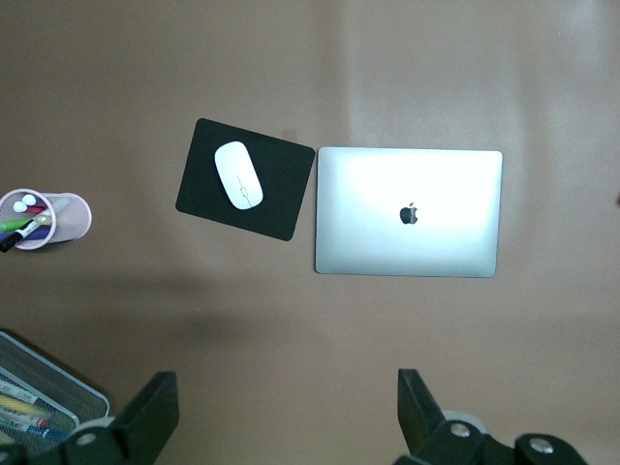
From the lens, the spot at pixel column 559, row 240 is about 62.6 cm away.
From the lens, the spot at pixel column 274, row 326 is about 65.1 cm away.
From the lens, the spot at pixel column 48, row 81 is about 63.1 cm away.
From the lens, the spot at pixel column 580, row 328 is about 63.5 cm away.
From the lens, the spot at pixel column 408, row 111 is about 61.8 cm away.
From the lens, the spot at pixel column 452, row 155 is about 61.8 cm away.
